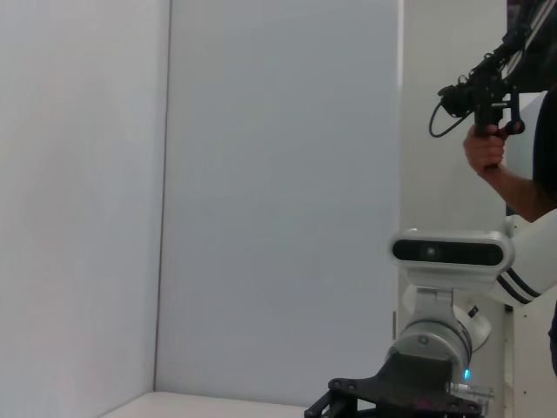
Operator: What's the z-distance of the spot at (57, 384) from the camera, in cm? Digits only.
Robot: 64.3
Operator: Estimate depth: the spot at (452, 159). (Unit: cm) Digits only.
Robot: 166.3
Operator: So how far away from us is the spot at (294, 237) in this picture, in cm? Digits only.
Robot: 84.5
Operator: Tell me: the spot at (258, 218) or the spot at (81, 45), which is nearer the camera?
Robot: spot at (81, 45)
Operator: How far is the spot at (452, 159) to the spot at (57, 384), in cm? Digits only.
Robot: 135.9
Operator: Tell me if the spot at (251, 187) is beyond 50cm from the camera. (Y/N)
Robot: Y
